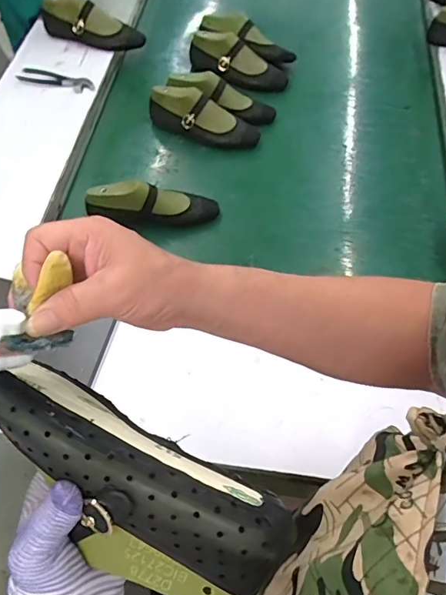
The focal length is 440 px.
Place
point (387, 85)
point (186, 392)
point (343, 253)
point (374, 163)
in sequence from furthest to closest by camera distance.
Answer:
point (387, 85)
point (374, 163)
point (343, 253)
point (186, 392)

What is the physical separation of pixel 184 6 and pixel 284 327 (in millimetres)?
1419

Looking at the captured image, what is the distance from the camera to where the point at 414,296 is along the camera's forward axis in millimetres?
380

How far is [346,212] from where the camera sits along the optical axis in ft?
3.16

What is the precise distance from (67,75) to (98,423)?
1101 millimetres

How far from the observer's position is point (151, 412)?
27.99 inches

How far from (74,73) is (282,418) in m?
0.98

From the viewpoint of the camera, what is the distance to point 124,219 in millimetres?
910

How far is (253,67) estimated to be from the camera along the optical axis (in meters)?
1.16

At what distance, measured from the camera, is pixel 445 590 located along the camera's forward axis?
0.710 ft

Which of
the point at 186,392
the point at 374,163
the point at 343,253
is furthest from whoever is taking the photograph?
the point at 374,163

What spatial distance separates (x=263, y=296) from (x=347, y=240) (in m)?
0.64

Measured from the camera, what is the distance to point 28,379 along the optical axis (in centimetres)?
31.3

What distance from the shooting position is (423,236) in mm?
917

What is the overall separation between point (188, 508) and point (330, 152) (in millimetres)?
948

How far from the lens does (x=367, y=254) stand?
929 millimetres

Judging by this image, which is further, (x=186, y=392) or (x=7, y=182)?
(x=7, y=182)

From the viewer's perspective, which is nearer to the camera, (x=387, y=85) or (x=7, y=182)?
(x=7, y=182)

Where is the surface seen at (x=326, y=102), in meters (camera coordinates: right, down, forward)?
(0.262, -0.491, 1.142)

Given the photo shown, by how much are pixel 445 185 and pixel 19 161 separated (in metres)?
0.96

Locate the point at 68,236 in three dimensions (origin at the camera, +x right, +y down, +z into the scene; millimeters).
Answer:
(-105, -41, 301)

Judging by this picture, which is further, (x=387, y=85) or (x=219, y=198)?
(x=387, y=85)

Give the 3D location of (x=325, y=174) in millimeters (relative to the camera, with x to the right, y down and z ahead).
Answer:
(234, -280, 1023)
